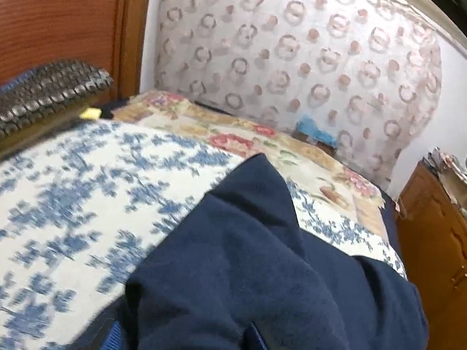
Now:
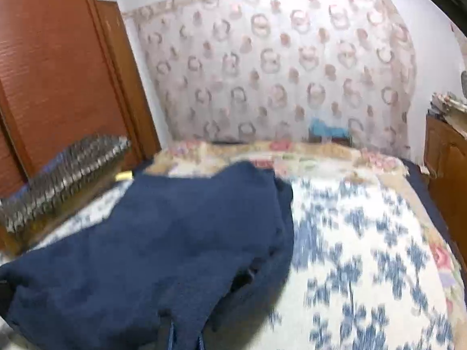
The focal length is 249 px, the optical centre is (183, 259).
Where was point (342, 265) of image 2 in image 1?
hidden
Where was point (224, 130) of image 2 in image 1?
[210, 94]
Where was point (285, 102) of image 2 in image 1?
[285, 90]
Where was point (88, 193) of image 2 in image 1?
[41, 130]
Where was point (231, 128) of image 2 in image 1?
[218, 94]
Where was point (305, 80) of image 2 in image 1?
[314, 78]
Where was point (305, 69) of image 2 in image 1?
[319, 69]
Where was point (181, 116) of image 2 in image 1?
[172, 67]
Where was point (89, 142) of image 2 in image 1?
[62, 67]
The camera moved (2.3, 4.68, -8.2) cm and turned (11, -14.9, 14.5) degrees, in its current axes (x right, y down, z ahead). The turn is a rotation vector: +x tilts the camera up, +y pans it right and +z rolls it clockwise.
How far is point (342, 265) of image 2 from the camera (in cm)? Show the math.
Match in image 1: hidden, so can't triangulate
Depth by eye: about 19.1 cm
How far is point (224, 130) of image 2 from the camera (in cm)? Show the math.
Match in image 1: (210, 94)
Lens distortion: too large to triangulate
Depth by eye: about 196.0 cm
